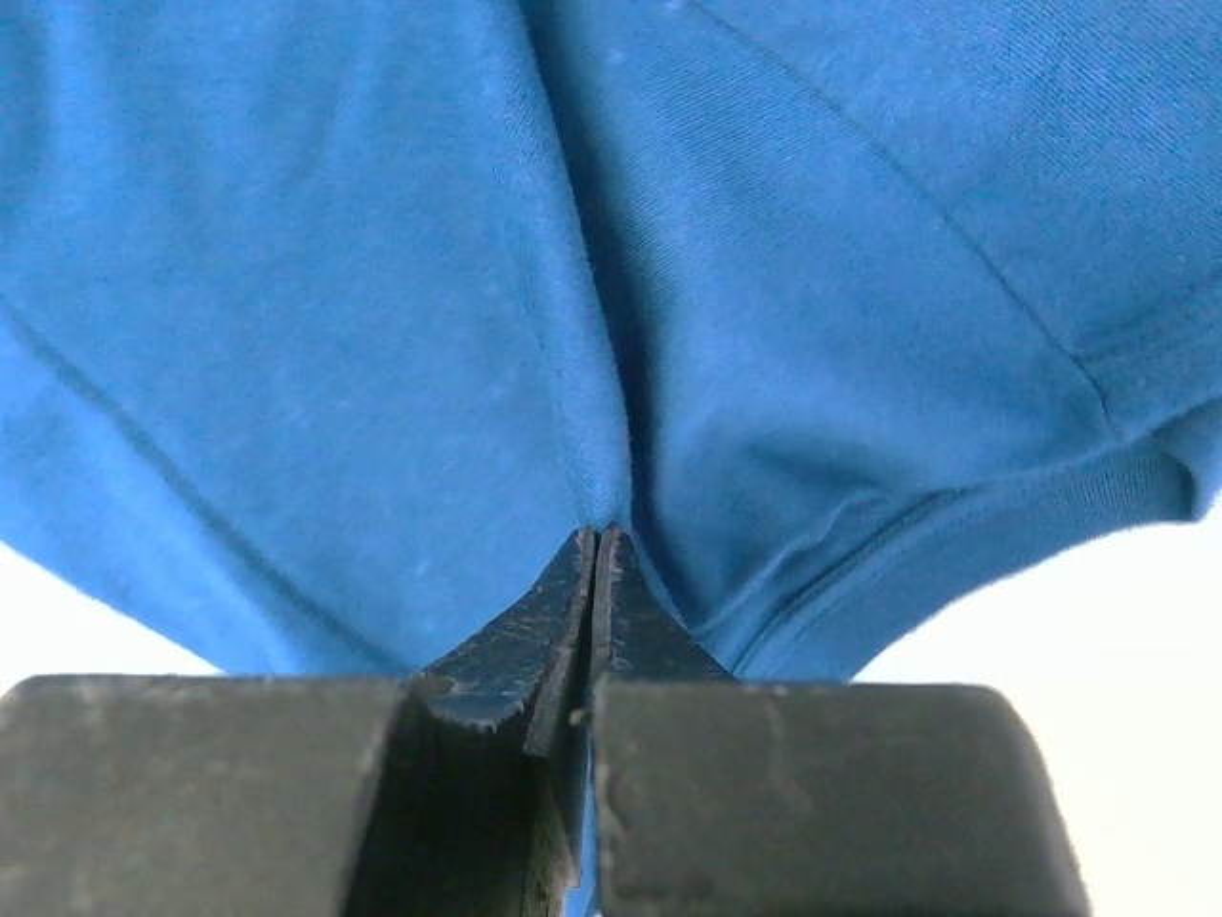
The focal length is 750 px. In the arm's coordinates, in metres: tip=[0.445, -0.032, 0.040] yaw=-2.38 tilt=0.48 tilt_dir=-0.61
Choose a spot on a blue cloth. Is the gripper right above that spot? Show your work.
Blue cloth: pixel (596, 459)
Spot straight below the gripper: (611, 508)
Offset right in the image ≈ -0.002 m
Offset up in the image ≈ 0.017 m
Image right, in the arm's axes = (cos(yaw), sin(yaw)) = (cos(-2.38), sin(-2.38)) = (-0.724, -0.690)
Image up, in the arm's axes = (-sin(yaw), cos(yaw)) = (0.690, -0.724)
Move = offset right × image right + offset up × image up = -0.002 × (-0.724, -0.690) + 0.017 × (0.690, -0.724) = (0.013, -0.011) m
Goal = tip + move = (0.445, -0.032) + (0.013, -0.011) = (0.458, -0.043) m
Length of the move = √(0.013² + (-0.011)²) = 0.017 m
Lined up (within 0.02 m)? 0.017 < 0.02, so yes
